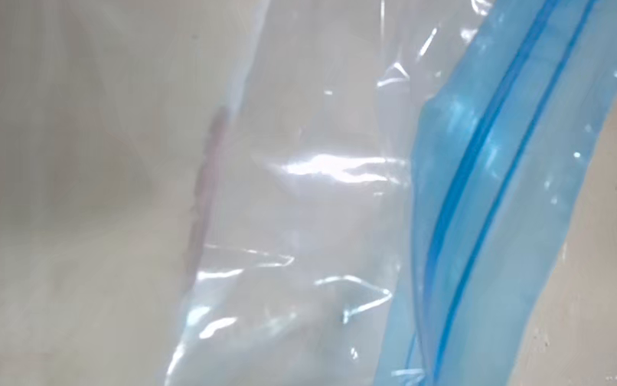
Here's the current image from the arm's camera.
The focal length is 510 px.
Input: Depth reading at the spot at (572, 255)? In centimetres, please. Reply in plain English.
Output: About 24.3 centimeters from the camera.
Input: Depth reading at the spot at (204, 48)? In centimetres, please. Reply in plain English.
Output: About 17.0 centimeters from the camera.
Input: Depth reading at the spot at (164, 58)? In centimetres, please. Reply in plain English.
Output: About 16.9 centimeters from the camera.
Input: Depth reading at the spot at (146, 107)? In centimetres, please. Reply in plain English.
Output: About 17.2 centimeters from the camera.
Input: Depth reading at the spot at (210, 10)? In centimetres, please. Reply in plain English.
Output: About 16.8 centimeters from the camera.
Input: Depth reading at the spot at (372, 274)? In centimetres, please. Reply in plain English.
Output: About 20.7 centimeters from the camera.
